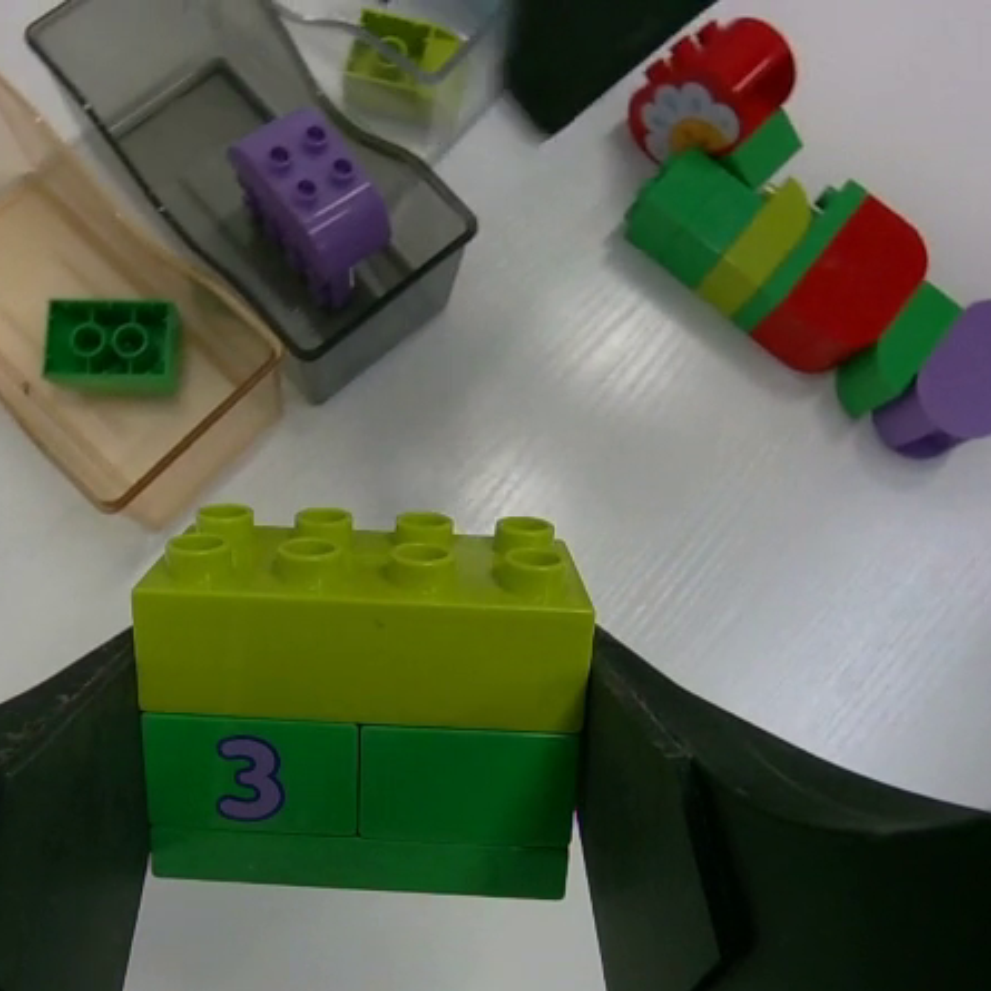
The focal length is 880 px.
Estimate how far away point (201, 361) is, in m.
0.351
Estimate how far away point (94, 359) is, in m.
0.329
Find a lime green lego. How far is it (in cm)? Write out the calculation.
Pixel: (419, 624)
Edge pixels: (133, 606), (594, 627)
Span in pixels = sqrt((594 - 133)^2 + (627 - 606)^2) = 461 px
Physical span ≈ 6.2 cm
Distance = focal length * physical span / span in pixels = 880 * 6.2 / 461 = 11.8 cm
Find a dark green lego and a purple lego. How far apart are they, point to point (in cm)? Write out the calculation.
Dark green lego: at (108, 346), depth ≈ 33.1 cm
Purple lego: at (310, 194), depth ≈ 31.3 cm
Difference in the image plane ≈ 9.4 cm
Depth difference = 33.1 - 31.3 = 1.8 cm
Straight-line distance = sqrt(difference in the image plane^2 + depth difference^2) = sqrt(9.4^2 + 1.8^2) = 9.6 cm
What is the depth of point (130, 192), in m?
0.365
